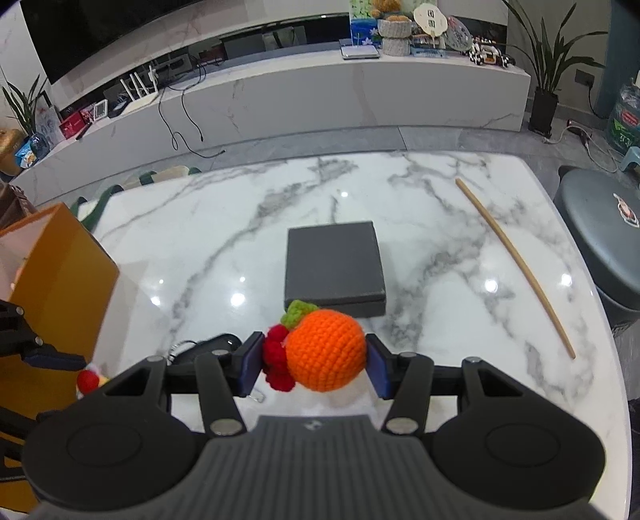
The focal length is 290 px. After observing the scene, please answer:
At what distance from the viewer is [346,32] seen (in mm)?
1081

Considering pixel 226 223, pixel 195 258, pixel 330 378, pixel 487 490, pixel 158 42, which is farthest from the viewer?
pixel 158 42

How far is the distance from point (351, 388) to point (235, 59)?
1581 mm

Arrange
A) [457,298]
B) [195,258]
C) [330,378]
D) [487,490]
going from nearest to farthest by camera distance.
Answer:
[487,490] → [330,378] → [457,298] → [195,258]

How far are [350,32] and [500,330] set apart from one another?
144.7 cm

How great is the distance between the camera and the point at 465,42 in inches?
35.93

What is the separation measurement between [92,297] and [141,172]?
1324 millimetres

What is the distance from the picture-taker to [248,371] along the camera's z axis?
0.103m

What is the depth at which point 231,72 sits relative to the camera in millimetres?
1093

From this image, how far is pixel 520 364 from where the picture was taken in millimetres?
184

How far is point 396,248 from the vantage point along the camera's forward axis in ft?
0.876

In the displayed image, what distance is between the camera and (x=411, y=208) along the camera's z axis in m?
0.294

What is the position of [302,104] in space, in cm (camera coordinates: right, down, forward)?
(-4.9, -68.0, 110.5)

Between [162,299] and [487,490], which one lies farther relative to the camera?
[162,299]

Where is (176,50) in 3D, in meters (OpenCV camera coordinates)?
(-0.681, -1.077, 1.065)

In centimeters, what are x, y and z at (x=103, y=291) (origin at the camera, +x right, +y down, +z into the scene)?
(-23.5, 2.5, 27.3)

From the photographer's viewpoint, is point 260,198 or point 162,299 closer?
point 162,299

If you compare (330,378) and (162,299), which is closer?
(330,378)

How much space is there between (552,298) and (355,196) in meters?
0.229

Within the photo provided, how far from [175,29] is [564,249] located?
1.621 meters

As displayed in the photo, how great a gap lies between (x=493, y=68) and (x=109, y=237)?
139.8cm

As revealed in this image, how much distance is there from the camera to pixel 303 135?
1.205m

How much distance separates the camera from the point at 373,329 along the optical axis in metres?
0.225
